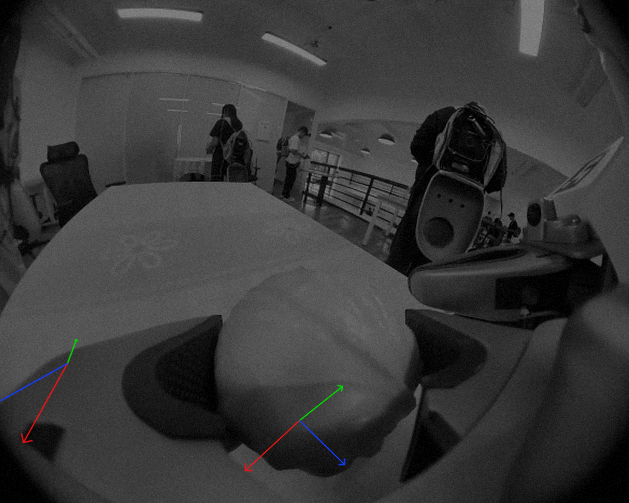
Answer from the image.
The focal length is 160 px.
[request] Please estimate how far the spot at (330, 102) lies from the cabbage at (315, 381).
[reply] about 4.72 m
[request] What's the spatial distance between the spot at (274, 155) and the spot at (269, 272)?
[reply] about 3.83 m
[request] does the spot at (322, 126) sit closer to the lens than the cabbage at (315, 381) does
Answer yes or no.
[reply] no
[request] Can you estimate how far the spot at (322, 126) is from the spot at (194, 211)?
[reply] about 4.52 m
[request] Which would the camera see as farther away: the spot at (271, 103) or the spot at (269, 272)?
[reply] the spot at (271, 103)
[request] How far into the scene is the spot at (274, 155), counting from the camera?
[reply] about 3.28 m
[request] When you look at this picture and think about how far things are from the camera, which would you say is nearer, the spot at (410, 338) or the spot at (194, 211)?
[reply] the spot at (410, 338)
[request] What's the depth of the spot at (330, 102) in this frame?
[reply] about 3.03 m
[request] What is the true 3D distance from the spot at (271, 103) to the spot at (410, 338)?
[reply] about 4.12 m
